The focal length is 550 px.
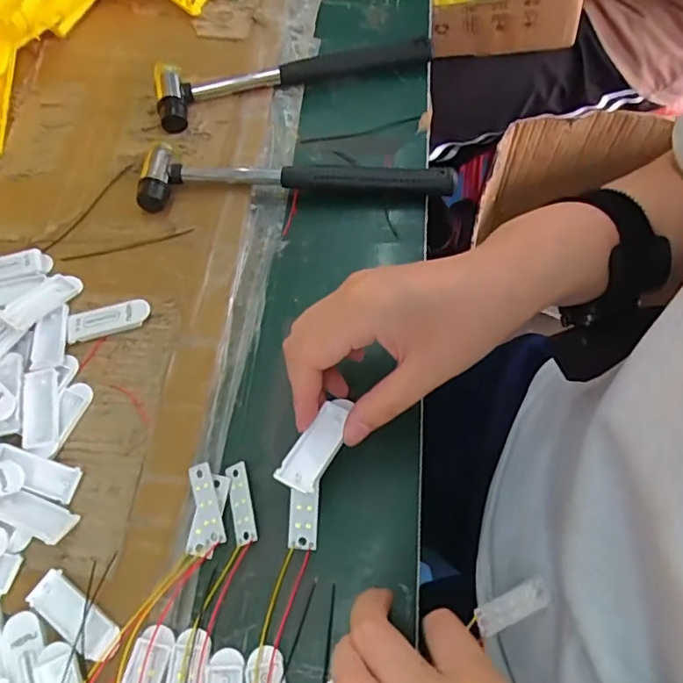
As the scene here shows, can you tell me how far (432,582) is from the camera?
1.643 feet

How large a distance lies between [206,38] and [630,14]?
509mm

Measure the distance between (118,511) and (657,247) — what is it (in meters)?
0.345

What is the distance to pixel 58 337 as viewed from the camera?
37.4 centimetres

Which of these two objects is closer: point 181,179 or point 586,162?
point 181,179

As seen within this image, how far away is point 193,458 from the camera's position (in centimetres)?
33.8

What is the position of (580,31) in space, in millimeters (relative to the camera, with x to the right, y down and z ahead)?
(290, -376, 662)

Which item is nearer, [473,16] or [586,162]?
[473,16]

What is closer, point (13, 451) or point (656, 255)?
point (656, 255)

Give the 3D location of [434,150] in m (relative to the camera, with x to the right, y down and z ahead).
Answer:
(0.133, -0.274, 0.785)

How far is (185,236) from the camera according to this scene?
413mm

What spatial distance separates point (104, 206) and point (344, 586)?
33.2 cm

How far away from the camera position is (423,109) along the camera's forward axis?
0.455m

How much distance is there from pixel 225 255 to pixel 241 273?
0.020 m

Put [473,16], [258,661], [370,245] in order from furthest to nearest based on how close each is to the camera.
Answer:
1. [473,16]
2. [370,245]
3. [258,661]

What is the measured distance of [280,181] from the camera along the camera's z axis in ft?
1.359

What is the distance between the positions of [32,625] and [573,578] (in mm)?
292

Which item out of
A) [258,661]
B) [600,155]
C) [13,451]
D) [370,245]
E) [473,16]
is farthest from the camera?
[600,155]

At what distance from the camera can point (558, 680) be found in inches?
11.54

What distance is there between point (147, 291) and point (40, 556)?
0.595ft

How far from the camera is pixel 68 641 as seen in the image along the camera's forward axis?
0.291m

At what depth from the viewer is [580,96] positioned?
70.9cm

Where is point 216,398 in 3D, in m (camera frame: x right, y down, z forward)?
(-0.081, 0.037, 0.356)
